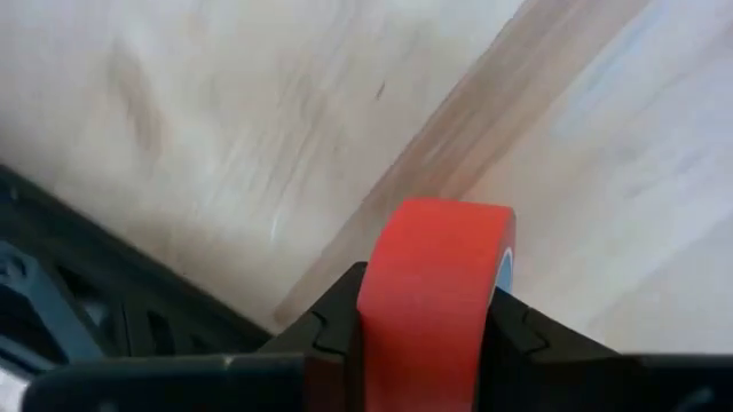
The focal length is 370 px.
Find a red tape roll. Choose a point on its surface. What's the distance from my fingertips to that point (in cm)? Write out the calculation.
Where the fingertips would meet: pixel (403, 275), depth ~ 11.0 cm
Red tape roll: pixel (447, 239), depth ~ 7.9 cm
Forward = object depth - fingertip depth = 7.9 - 11.0 = -3.1 cm
Right of the fingertips ~ 0.6 cm
Down from the fingertips ~ -1.3 cm
Distance = sqrt(forward**2 + right**2 + down**2) = sqrt((-3.1)**2 + 0.6**2 + (-1.3)**2) = 3.4 cm
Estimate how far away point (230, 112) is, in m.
0.122
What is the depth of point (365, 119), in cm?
11.7
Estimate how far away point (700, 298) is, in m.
0.127
